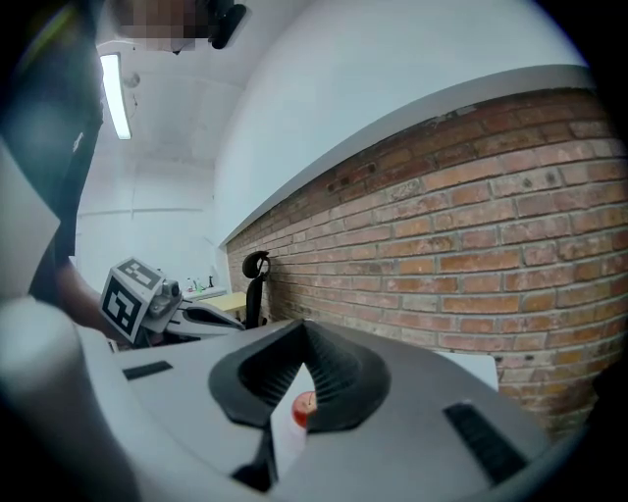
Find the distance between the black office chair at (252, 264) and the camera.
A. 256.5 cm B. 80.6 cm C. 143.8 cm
B
